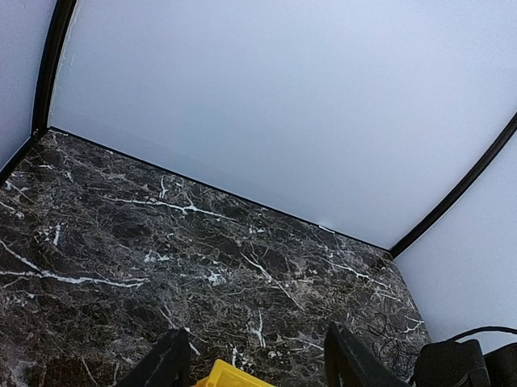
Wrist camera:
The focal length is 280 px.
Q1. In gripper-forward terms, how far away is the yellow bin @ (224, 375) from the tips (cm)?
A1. 10 cm

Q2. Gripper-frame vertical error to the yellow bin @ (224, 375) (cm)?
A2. down by 20 cm

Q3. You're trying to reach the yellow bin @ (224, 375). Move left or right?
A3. left

